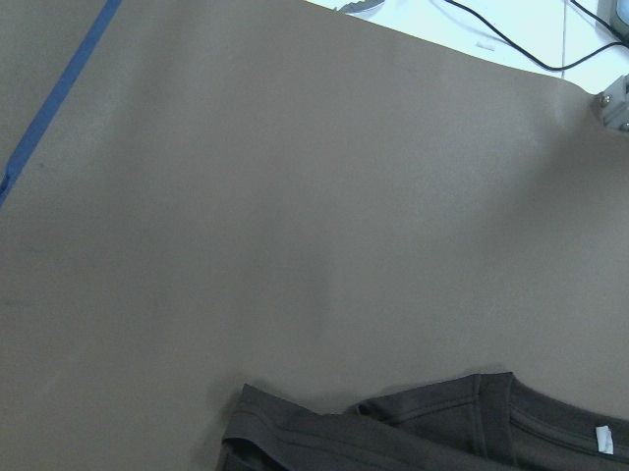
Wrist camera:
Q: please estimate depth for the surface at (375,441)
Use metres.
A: 0.244 m
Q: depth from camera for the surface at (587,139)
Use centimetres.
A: 34.7 cm
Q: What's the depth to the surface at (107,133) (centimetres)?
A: 28.4 cm
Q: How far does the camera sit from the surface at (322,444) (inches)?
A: 9.4 in
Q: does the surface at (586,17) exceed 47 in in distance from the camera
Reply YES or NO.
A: NO
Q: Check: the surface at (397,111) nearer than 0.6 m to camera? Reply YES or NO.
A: YES
